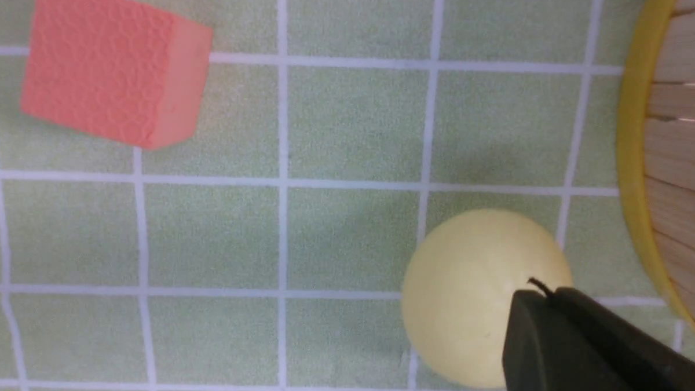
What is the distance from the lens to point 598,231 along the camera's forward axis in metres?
0.178

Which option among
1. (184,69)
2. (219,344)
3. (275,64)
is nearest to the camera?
(184,69)

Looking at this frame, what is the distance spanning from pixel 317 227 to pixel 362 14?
0.231 ft

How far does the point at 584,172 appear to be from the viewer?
6.82 inches

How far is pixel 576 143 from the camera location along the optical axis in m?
0.171

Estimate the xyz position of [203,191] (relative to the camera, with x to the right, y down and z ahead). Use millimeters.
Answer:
(-48, -1, 175)

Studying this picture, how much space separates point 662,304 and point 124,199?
18.9 cm

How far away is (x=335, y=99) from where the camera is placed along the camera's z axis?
168 millimetres

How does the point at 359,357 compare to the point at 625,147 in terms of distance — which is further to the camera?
the point at 359,357

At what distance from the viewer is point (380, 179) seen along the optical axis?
17.4 centimetres

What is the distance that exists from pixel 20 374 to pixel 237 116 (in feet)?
0.416

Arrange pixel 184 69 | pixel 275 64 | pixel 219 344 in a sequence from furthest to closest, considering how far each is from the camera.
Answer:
1. pixel 219 344
2. pixel 275 64
3. pixel 184 69

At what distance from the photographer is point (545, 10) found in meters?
0.161

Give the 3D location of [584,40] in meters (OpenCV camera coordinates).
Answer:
(0.073, -0.048, 0.163)

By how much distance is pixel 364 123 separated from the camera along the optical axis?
6.68 inches

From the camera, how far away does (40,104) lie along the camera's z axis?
0.433 ft

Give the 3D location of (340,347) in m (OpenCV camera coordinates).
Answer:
(-0.002, 0.055, 0.189)

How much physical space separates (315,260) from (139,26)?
9.2 centimetres

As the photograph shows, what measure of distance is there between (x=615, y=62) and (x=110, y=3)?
146mm

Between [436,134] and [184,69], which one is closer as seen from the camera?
[184,69]

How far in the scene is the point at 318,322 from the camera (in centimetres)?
18.7

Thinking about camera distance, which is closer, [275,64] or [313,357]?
[275,64]

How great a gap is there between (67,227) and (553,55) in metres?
0.169
